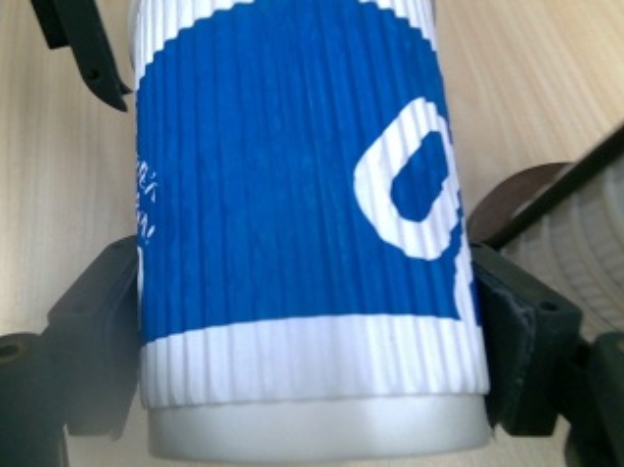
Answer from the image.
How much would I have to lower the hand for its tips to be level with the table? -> The drop is 2.9 in.
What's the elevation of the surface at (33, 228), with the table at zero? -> It's 0.0 in up.
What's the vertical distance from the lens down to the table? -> It's 7.1 in up.
